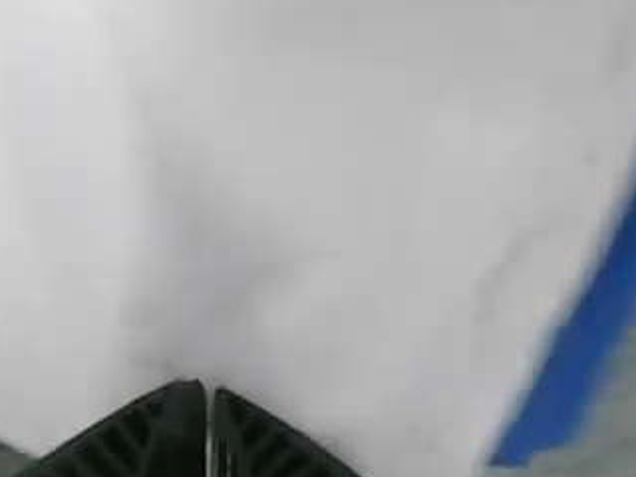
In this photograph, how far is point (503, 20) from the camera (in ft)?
0.435

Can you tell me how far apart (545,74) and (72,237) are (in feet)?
0.256

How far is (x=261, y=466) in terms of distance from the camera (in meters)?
0.112

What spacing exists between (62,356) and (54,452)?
0.046 meters

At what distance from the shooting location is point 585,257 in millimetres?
132

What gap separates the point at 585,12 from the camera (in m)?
0.134

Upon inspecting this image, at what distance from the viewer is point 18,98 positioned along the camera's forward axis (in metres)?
0.143

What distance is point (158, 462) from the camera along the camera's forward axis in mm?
114

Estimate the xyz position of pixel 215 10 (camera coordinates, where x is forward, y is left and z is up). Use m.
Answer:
(0.136, 0.016, 0.034)

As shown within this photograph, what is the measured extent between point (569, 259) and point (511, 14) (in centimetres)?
3.6

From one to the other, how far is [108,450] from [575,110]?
80mm

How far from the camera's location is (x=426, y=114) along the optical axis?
0.132 meters

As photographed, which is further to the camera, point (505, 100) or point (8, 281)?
point (8, 281)

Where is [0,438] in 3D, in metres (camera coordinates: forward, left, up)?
(0.173, 0.063, -0.040)

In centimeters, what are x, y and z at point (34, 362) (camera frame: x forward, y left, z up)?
(15.5, 5.0, -2.2)

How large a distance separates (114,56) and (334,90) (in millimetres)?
35

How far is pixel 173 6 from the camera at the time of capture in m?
0.136

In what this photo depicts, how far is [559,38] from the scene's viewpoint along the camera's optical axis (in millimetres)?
133

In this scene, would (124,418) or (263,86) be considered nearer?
(124,418)

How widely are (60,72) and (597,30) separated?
3.21 inches
